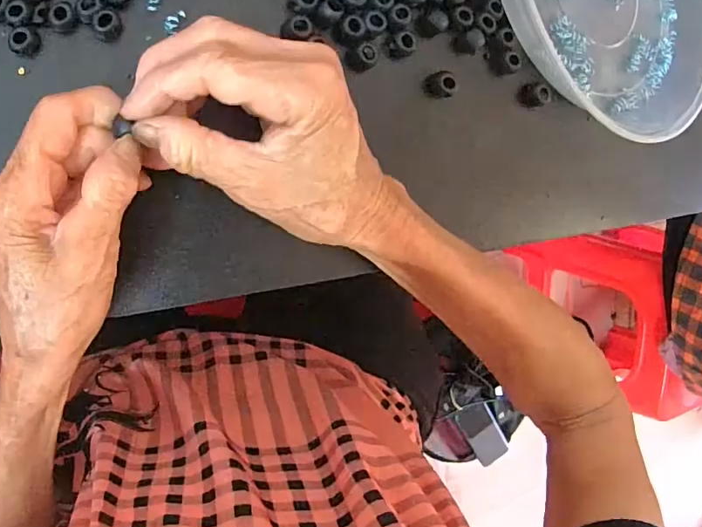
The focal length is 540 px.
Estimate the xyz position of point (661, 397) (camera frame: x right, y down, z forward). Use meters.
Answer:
(0.566, 0.237, 0.835)

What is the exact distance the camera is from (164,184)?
0.257 m

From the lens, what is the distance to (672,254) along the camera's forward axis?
29.90 inches

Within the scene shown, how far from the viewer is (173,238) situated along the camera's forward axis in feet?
0.862

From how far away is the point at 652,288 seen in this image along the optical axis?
88.5 centimetres

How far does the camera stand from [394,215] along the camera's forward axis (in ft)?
0.798

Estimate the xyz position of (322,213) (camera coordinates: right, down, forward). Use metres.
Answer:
(-0.012, -0.020, 0.221)

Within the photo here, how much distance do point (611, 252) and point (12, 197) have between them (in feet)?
3.349

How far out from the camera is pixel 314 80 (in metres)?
0.193

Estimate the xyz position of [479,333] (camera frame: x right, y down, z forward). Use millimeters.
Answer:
(73, 39, 295)

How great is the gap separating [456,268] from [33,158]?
0.199 meters

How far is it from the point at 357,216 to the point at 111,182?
104mm

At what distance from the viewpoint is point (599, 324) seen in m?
1.415

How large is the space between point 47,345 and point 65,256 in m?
0.039

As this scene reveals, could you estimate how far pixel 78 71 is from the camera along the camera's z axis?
9.18 inches

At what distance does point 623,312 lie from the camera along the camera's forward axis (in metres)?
1.400

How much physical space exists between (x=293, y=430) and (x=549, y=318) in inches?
6.61

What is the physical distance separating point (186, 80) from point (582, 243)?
99.1cm
